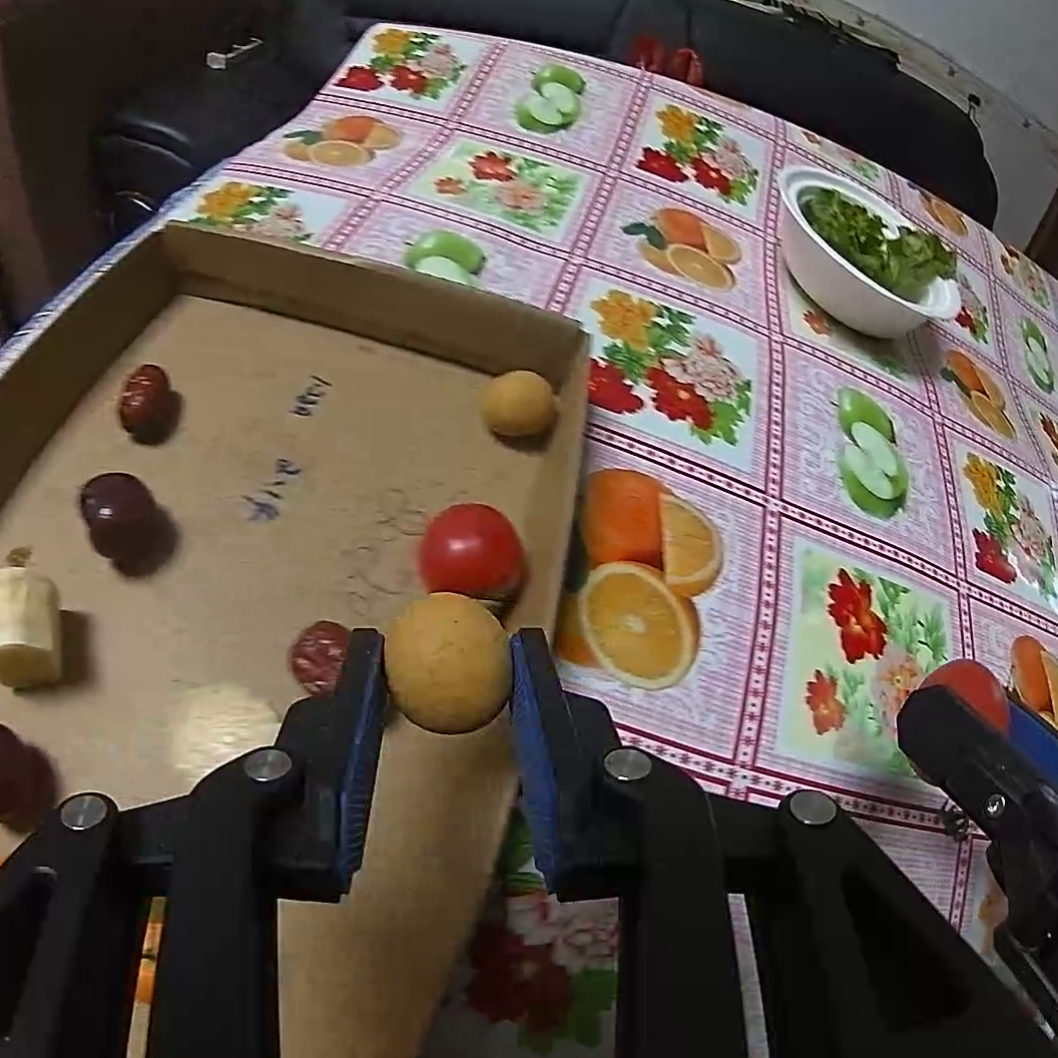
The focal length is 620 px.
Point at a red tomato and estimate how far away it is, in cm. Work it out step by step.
Location: (470, 551)
Edges: (420, 543), (525, 557)
Apparent size = √((525 - 420)² + (557 - 543)²) = 106 px
Actual size ≈ 3.2 cm
Depth = focal length × actual size / apparent size = 620 × 3.2 / 106 = 18.7 cm
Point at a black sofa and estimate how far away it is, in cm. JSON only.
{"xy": [576, 5], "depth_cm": 104.9}
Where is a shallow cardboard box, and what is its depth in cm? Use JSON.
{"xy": [565, 453], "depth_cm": 20.6}
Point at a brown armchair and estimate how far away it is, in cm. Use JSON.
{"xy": [95, 51], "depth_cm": 86.8}
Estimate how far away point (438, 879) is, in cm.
14.6
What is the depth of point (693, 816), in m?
0.066
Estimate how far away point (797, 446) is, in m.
0.263
